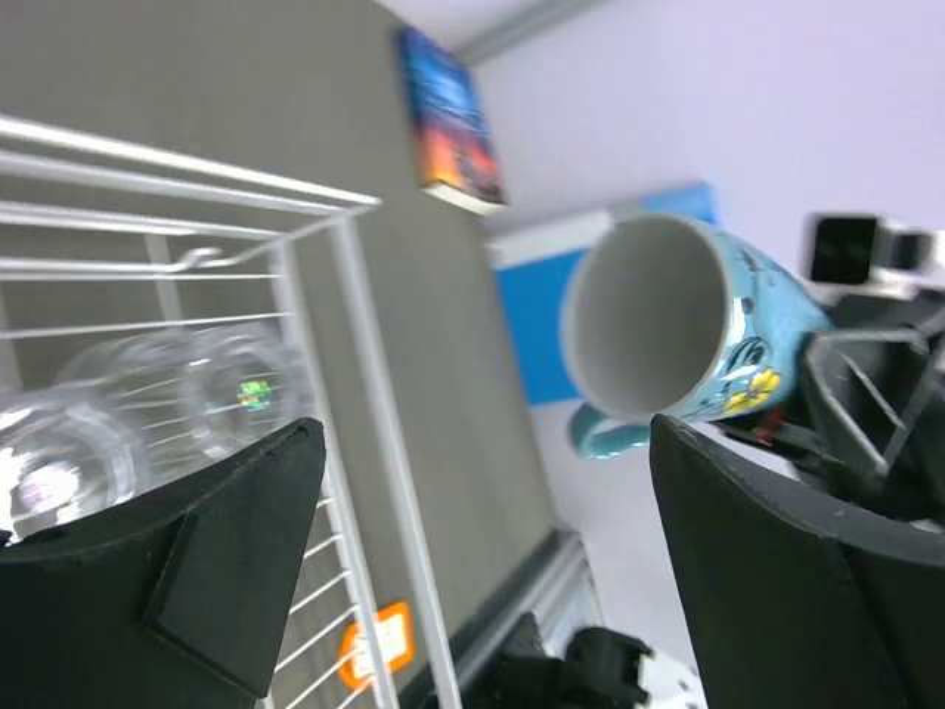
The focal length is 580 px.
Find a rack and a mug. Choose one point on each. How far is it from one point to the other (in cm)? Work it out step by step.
Rack: pixel (198, 232), depth ≈ 36.1 cm
Mug: pixel (687, 325), depth ≈ 23.5 cm
Offset in the image plane ≈ 27.0 cm
Depth offset = 36.1 − 23.5 = 12.6 cm
Straight-line distance = √(offset in the image plane² + depth offset²) = √(27.0² + 12.6²) = 29.8 cm
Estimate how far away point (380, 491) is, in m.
0.50
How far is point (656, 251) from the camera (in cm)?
22.3
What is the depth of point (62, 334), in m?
0.31
